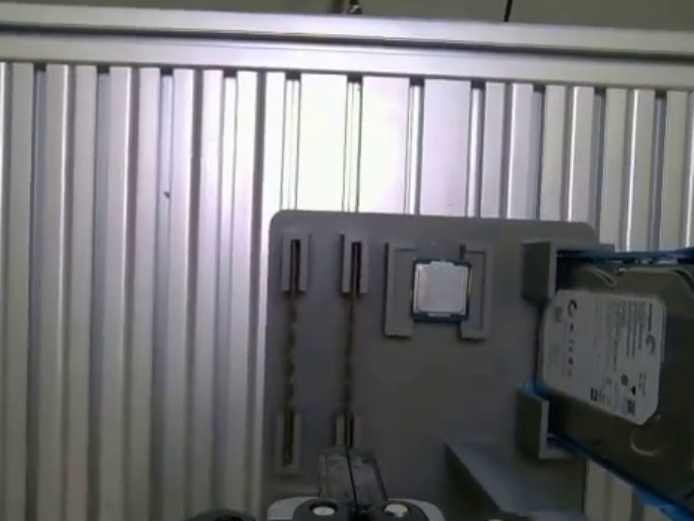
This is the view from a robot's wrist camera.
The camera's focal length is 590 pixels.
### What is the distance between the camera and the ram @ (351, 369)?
36.5 cm.

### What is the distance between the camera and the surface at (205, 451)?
36.5 cm.

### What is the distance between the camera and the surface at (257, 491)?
36.6 cm.

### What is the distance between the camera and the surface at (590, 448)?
31.2 cm.

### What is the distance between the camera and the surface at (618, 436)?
28.8 cm.

